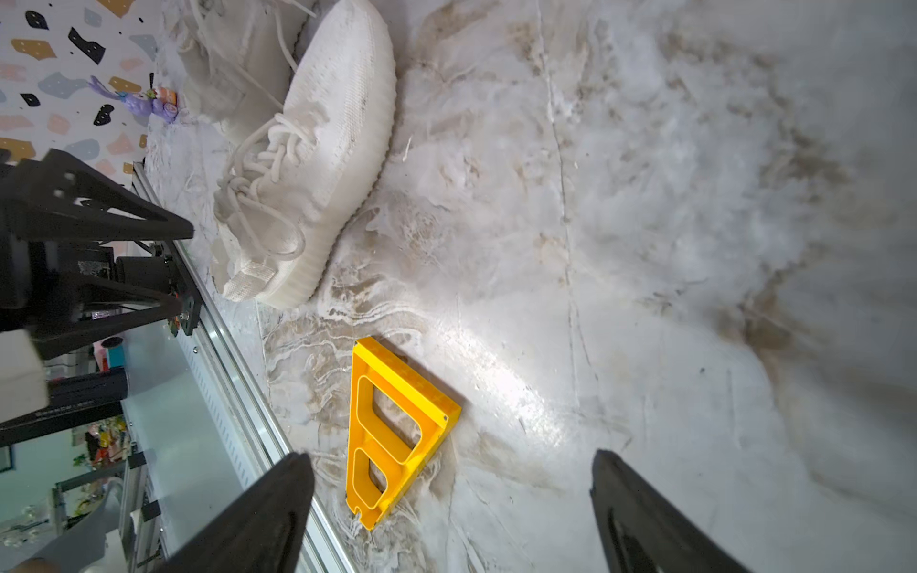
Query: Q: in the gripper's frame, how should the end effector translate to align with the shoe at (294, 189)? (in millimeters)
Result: Left by 117 mm; up by 41 mm.
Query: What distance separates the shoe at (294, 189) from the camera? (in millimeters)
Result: 235 mm.
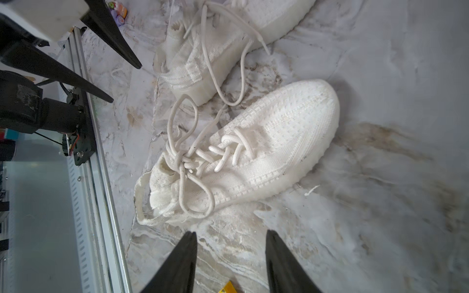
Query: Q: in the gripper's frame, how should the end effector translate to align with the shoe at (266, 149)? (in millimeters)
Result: Right by 33 mm; up by 14 mm.
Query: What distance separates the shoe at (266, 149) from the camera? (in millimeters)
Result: 158 mm.
